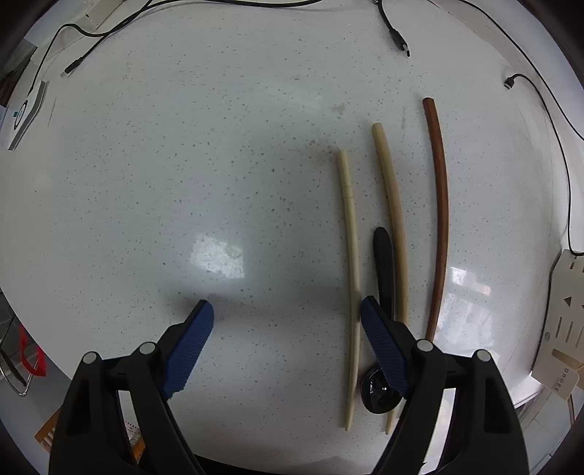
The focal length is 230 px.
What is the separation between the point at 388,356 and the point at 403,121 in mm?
134

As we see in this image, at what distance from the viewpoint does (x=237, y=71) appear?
109mm

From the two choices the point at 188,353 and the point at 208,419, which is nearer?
the point at 188,353

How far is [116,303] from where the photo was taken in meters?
0.122

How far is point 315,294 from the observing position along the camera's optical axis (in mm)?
125

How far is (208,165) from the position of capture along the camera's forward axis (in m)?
0.116

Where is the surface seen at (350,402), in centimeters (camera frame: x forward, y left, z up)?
(13.3, -4.6, -11.7)

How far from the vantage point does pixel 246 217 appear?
0.119 m

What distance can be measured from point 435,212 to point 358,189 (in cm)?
5.6

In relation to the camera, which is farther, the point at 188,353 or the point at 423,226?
the point at 423,226

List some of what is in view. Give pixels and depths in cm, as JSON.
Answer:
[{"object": "bench", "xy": [146, 183], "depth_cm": 11.5}, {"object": "tan chopstick", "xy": [393, 204], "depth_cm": 11.6}, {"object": "palest chopstick", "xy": [351, 277], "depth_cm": 12.4}, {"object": "black spoon", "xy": [382, 270], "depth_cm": 12.0}, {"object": "brown chopstick", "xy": [441, 219], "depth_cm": 11.9}]

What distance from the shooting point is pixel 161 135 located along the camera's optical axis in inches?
4.41

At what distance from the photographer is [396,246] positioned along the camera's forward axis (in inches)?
4.74

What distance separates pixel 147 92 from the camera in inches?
4.22

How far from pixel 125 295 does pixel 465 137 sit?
27.1cm

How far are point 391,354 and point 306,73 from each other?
15.8 centimetres

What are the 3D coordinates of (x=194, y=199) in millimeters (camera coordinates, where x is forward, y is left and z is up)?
(117, 53, 26)

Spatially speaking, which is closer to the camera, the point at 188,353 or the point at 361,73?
the point at 188,353
